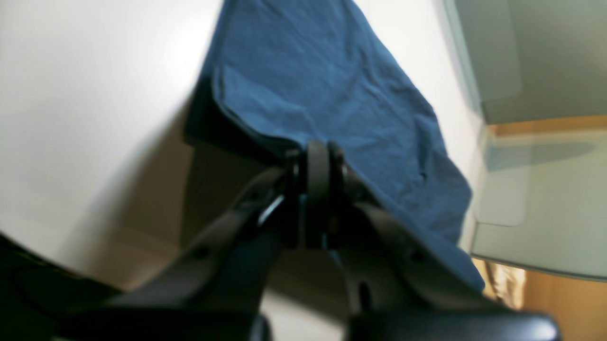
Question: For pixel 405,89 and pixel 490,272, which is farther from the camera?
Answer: pixel 490,272

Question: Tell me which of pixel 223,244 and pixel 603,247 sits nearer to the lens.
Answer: pixel 223,244

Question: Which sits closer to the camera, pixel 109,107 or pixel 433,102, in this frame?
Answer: pixel 109,107

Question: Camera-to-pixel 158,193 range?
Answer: 19.1cm

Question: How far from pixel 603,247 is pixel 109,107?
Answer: 92.6cm

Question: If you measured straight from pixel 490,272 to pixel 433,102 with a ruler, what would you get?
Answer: 55.0cm

